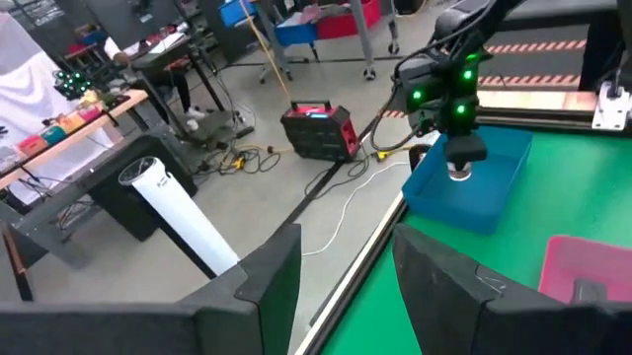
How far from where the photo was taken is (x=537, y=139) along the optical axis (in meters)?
0.736

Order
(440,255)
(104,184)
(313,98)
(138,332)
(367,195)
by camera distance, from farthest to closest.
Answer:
(313,98) → (104,184) → (367,195) → (440,255) → (138,332)

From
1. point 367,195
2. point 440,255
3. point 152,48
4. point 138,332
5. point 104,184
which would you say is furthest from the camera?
point 152,48

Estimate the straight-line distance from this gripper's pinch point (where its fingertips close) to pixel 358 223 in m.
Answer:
1.804

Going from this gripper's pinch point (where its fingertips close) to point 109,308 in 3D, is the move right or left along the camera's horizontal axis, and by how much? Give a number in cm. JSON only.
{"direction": "left", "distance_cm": 3.3}

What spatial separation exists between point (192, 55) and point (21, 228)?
1978 mm

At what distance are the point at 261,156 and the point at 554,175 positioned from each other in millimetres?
2423

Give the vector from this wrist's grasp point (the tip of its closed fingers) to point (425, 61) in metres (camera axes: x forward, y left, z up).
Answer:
(0.389, -0.156, 0.205)

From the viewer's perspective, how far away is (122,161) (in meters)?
2.279

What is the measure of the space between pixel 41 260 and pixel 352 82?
3376 millimetres

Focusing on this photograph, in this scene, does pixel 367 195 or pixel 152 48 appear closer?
pixel 367 195

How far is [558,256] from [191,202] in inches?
48.59

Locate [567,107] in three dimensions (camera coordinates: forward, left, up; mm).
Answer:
(766, -601, 176)

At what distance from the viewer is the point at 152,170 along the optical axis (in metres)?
1.160

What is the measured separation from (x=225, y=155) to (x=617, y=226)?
293.1cm

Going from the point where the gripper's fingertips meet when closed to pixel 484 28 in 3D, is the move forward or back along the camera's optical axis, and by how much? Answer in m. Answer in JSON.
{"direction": "forward", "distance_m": 0.340}

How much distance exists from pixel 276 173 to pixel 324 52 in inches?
96.42

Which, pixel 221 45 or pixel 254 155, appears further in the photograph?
pixel 221 45

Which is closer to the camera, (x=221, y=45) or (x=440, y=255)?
(x=440, y=255)

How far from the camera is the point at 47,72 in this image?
355.9cm

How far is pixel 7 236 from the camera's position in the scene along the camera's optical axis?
3443mm

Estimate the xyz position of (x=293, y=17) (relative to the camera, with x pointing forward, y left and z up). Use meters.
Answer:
(3.598, 0.284, 1.848)

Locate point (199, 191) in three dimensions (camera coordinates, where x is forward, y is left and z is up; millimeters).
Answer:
(2759, 1027, -97)

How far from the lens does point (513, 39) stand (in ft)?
9.215

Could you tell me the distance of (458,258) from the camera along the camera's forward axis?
7.7cm

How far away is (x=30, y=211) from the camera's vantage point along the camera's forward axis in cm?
242.8

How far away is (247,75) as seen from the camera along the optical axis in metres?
4.658
